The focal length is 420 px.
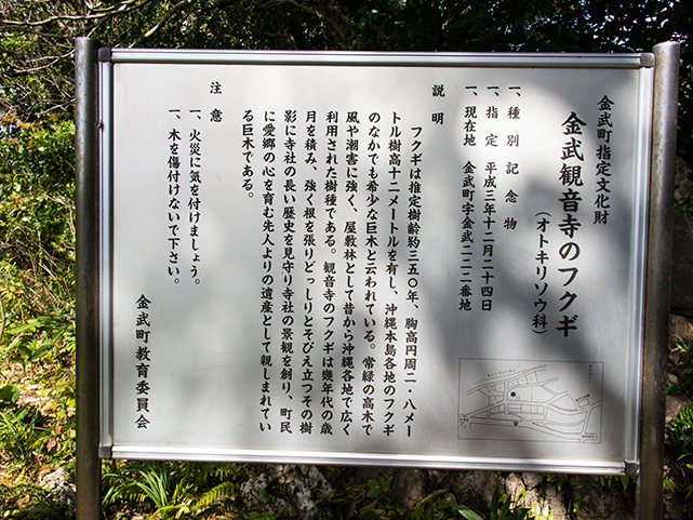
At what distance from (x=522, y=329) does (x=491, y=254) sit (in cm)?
42

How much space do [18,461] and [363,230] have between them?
3.27 metres

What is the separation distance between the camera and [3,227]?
15.7ft

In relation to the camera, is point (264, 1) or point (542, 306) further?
point (264, 1)

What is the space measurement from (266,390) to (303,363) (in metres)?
0.24

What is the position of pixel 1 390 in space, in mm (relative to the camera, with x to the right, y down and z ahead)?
(-2826, 1073, 3476)

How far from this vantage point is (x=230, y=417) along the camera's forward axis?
2.22 metres

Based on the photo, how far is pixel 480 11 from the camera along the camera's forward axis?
3.30 m

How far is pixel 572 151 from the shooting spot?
6.92 feet

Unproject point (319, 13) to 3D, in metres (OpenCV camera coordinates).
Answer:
(-0.31, -2.87, 4.87)

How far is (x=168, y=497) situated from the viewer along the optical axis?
2894 mm

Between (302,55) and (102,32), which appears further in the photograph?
(102,32)

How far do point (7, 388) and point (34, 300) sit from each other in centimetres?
165

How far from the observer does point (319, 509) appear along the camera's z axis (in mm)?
2885

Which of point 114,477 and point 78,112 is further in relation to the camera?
point 114,477

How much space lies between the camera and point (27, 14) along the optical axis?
5654 millimetres

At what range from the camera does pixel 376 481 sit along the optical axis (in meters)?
3.04

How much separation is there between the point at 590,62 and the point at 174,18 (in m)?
6.66

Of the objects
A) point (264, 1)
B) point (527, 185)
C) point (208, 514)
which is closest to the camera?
point (527, 185)

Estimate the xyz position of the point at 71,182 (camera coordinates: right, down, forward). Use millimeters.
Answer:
(-3350, -951, 5159)

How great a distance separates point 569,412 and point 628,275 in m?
0.76

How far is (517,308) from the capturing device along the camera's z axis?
2.13 metres

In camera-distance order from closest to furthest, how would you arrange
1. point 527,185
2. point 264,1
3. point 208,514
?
point 527,185, point 208,514, point 264,1
